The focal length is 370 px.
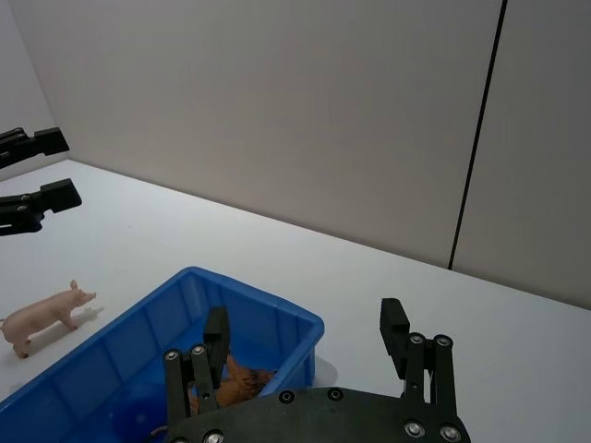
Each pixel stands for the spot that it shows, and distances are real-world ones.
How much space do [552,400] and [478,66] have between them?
1.067ft

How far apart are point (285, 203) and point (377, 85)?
0.245m

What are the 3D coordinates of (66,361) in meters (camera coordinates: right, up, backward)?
(-0.192, -0.118, -0.304)

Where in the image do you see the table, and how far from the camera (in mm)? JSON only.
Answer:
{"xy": [139, 222], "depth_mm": 645}

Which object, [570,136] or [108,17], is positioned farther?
[108,17]

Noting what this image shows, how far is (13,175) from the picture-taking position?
0.869 m

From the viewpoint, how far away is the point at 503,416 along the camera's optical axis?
31.2 cm

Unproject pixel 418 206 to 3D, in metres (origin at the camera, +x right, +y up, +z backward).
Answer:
(0.164, 0.021, -0.478)

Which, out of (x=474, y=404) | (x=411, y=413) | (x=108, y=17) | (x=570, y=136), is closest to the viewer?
(x=411, y=413)

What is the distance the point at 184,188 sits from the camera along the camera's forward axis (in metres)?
0.737

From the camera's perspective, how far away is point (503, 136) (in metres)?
0.385

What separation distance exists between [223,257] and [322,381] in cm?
25.4

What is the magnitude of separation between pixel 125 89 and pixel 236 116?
283 millimetres

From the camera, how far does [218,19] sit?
0.520 meters

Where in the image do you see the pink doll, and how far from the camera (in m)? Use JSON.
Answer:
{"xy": [46, 315], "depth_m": 0.401}

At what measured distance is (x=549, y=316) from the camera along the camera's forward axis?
1.333 feet

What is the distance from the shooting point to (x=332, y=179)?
535 millimetres

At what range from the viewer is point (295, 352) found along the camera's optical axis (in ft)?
0.981

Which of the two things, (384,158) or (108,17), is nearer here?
(384,158)
